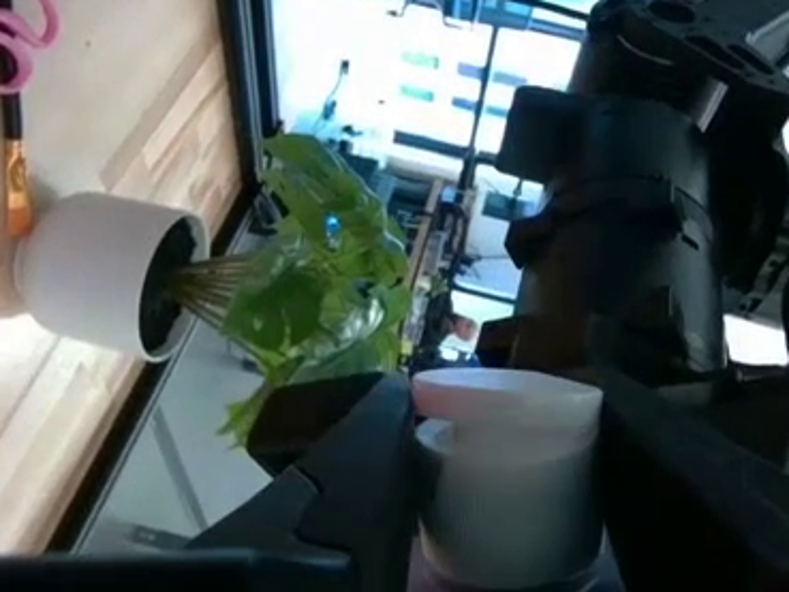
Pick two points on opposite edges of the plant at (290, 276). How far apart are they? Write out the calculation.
Physical size ~ 12.4 cm
Edge pixels: (209, 321), (393, 220)
Size in the image = sqrt((393 - 209)**2 + (321 - 220)**2) = 210 px
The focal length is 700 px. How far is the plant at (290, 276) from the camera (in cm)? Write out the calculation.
Depth = focal length * physical size / size in the image = 700 * 12.4 / 210 = 41.3 cm
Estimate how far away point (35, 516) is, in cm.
49.4
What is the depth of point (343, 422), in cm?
8.6
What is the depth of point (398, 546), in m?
0.081
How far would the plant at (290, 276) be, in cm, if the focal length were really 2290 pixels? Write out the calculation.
Depth = focal length * physical size / size in the image = 2290 * 12.4 / 210 = 135.2 cm
